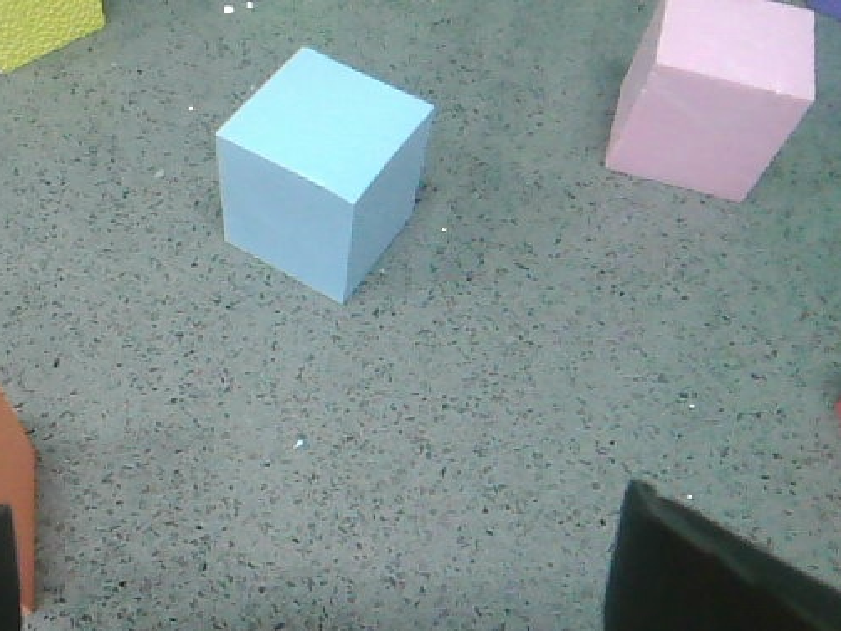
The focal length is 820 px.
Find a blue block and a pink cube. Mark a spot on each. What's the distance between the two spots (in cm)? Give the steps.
Blue block: pixel (320, 154), depth ≈ 29.5 cm
Pink cube: pixel (719, 82), depth ≈ 32.7 cm
Gap in the image plane ≈ 16.2 cm
Depth gap = 32.7 - 29.5 = 3.2 cm
Total distance = √(gap in the image plane² + depth gap²) = √(16.2² + 3.2²) = 16.5 cm
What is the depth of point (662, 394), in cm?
31.9
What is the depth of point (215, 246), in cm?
34.8
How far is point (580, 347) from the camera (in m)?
0.328
